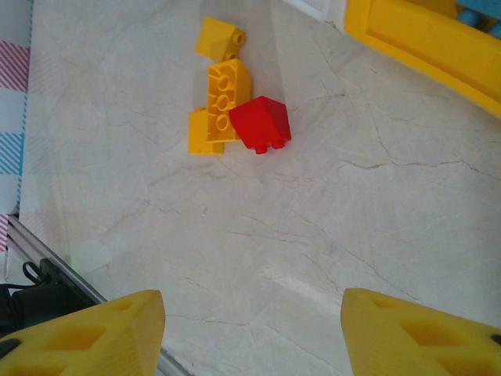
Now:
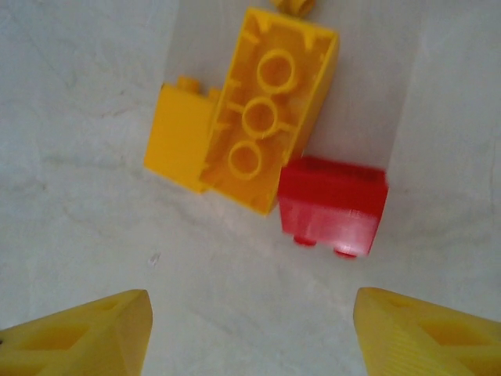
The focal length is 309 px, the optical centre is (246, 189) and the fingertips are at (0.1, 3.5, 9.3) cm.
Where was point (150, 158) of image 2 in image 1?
[190, 148]
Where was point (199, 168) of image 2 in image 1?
[206, 136]
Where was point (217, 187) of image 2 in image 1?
[214, 139]
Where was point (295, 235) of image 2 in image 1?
[254, 148]
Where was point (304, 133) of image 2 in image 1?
[240, 99]
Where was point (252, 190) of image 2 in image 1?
[227, 133]
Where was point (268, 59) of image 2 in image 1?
[220, 80]
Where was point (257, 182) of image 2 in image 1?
[229, 128]
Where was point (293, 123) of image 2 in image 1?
[233, 97]
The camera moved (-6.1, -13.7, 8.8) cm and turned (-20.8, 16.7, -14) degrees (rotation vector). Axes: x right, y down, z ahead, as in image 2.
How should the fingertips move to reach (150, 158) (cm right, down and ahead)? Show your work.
Same point in image 1: (190, 148)
Lens distortion: small
Without the rotation = (190, 148) rotated by (20.8, -16.7, 14) degrees = (104, -19)
Disparity in y = -19 - 158 = -177 px
Pixels from centre = -19 - 189 = -208 px
Depth = (focal length * move down - pixels from centre * move ahead) / disparity = (309 * (-13.7) - (-208) * 8.8) / (-177) = (-4233.3 - (-1830.4)) / (-177) = -2402.9 / (-177) = 13.6 cm
Right of the camera = (x - centre x) * depth / focal length = (150 - 246) * 13.6 / 309 = -4.2 cm
Down from the camera = (y - centre y) * depth / focal length = (158 - 189) * 13.6 / 309 = -1.4 cm
From the fingertips = (right, down, depth) - fingertips = (-4.2, -1.4, 13.6) - (0.1, 3.5, 9.3) = (-4.3, -4.9, 4.3) cm
If I closed now, would that point be between the fingertips? no
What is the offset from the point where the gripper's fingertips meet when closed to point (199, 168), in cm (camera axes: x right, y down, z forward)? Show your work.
Same point in image 1: (206, 136)
Lens distortion: small
Without the rotation = (206, 136) rotated by (20.8, -16.7, 14) degrees = (128, -28)
Disparity in y = -28 - 168 = -196 px
Pixels from centre = -28 - 189 = -217 px
Depth = (focal length * move down - pixels from centre * move ahead) / disparity = (309 * (-13.7) - (-217) * 8.8) / (-196) = (-4233.3 - (-1909.6)) / (-196) = -2323.7 / (-196) = 11.9 cm
Right of the camera = (x - centre x) * depth / focal length = (199 - 246) * 11.9 / 309 = -1.8 cm
Down from the camera = (y - centre y) * depth / focal length = (168 - 189) * 11.9 / 309 = -0.8 cm
From the fingertips = (right, down, depth) - fingertips = (-1.8, -0.8, 11.9) - (0.1, 3.5, 9.3) = (-1.9, -4.3, 2.6) cm
If I closed now, would that point be between the fingertips? no
